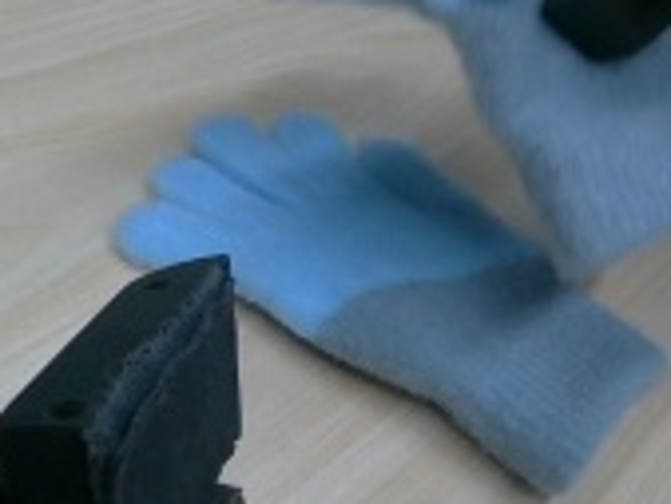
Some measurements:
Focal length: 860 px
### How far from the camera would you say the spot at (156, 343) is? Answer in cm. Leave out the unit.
8

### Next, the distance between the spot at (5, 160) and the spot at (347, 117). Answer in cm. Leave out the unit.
10

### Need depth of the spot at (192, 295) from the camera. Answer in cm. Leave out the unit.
9

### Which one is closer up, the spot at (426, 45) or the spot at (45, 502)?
spot at (45, 502)

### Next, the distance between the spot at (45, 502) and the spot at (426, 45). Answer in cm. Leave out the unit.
26

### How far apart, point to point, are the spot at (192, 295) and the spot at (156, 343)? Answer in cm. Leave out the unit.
1

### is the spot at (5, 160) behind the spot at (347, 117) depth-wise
No

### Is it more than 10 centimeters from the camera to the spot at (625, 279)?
Yes

